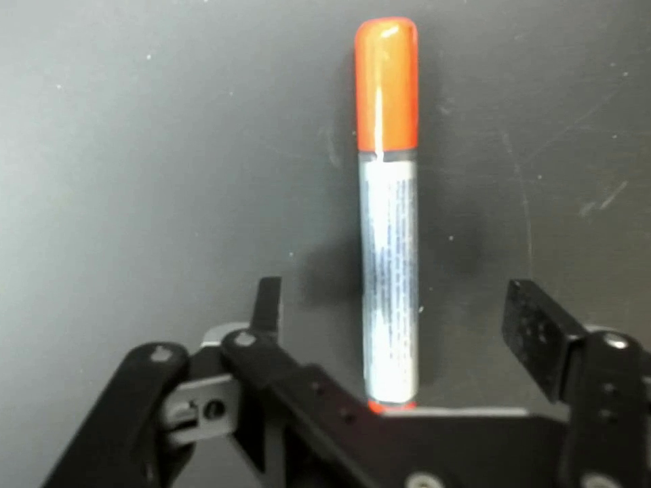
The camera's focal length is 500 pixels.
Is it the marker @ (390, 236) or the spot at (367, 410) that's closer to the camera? the spot at (367, 410)
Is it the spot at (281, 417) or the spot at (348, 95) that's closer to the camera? the spot at (281, 417)
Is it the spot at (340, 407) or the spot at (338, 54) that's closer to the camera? the spot at (340, 407)
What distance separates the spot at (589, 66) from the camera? 16.0 cm
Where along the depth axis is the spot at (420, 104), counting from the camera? 16.2 cm
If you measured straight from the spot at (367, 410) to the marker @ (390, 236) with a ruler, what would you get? 7.5 cm
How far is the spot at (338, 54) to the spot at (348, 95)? 1.3 cm
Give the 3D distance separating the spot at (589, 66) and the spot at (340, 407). 13.6 cm
